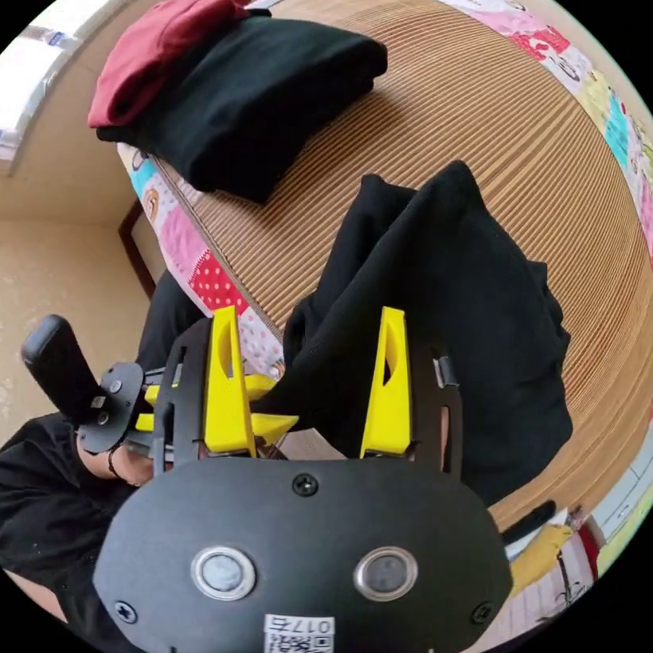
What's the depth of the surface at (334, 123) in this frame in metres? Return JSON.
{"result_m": 0.193}
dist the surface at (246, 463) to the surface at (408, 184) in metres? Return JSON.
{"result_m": 0.273}
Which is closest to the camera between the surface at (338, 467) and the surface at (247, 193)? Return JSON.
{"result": "surface at (338, 467)"}
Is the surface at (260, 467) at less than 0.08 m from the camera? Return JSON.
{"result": true}
